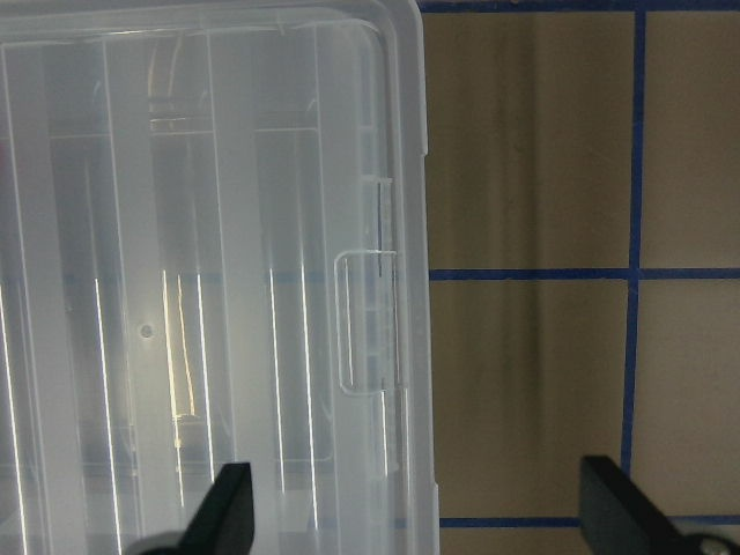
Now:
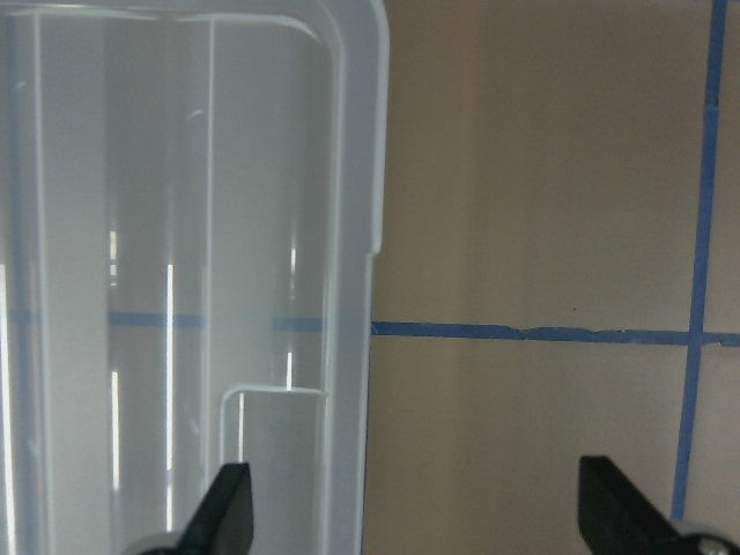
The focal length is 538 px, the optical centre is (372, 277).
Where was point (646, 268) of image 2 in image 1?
out of view
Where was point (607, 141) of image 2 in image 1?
out of view
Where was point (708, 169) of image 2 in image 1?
out of view
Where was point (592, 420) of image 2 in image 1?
out of view
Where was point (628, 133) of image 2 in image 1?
out of view
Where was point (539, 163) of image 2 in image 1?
out of view
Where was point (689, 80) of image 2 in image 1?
out of view
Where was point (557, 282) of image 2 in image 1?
out of view
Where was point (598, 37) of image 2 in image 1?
out of view
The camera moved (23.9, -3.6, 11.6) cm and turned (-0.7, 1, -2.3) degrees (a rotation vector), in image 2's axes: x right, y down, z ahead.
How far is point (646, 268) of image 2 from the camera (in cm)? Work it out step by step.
In image 1: out of view, so can't triangulate
Estimated depth: about 38.0 cm
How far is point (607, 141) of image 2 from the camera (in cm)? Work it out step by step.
In image 1: out of view, so can't triangulate
Estimated depth: about 37.1 cm
